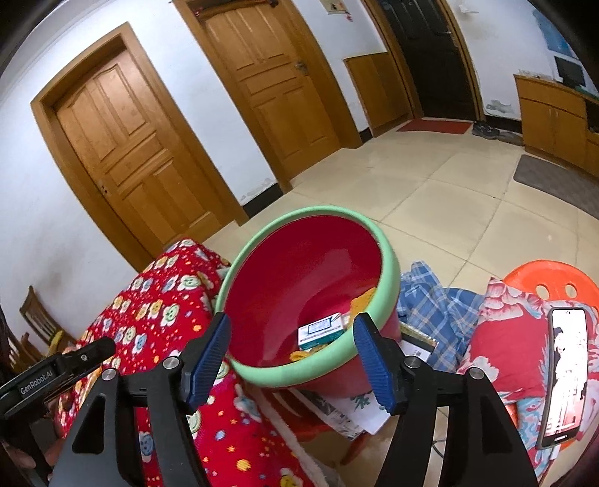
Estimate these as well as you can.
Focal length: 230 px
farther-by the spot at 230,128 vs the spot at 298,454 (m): 1.288
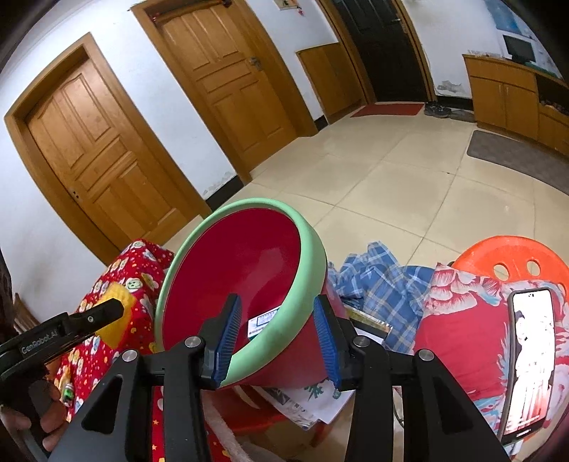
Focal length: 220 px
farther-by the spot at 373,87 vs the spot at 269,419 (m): 1.720
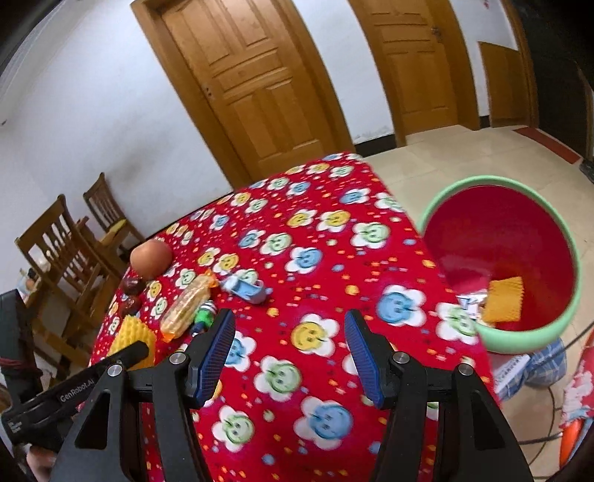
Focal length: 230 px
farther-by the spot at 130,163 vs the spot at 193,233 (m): 1.007
